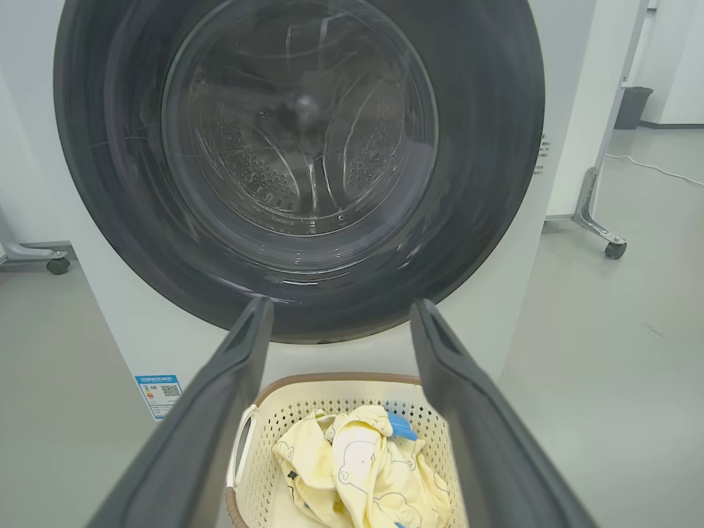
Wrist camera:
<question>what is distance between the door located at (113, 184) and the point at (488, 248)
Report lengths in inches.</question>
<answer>It's about 16.1 in.</answer>
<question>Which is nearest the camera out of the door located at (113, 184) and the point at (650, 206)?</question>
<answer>It looks like the door located at (113, 184) is nearer.</answer>
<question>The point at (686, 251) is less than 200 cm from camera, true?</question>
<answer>Yes.</answer>
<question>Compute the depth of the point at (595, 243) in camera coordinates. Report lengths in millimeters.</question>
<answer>1166 mm or so.</answer>
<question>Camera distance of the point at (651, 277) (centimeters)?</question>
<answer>The camera is 98.3 cm from the point at (651, 277).</answer>
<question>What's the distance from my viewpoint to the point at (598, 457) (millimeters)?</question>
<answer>562 mm.</answer>
